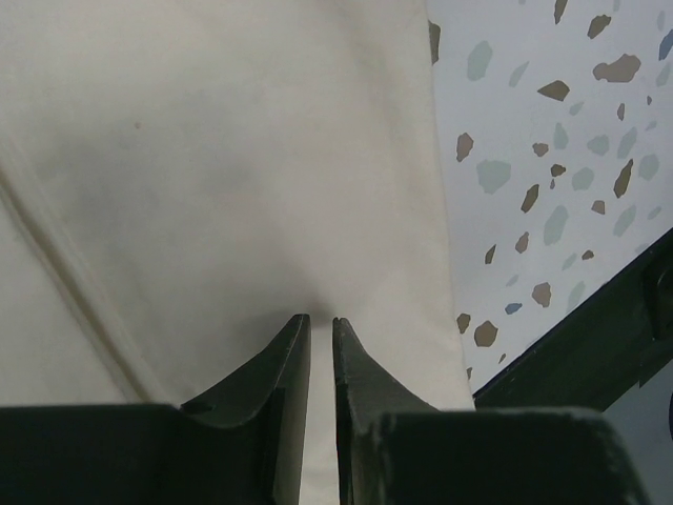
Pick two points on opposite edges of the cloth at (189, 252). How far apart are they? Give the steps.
True size: about 14.6 cm
Endpoints: (40, 252), (448, 252)
Apparent size = 448 - 40 = 408 px
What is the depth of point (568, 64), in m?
0.172
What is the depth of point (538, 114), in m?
0.176
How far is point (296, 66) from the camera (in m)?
0.125
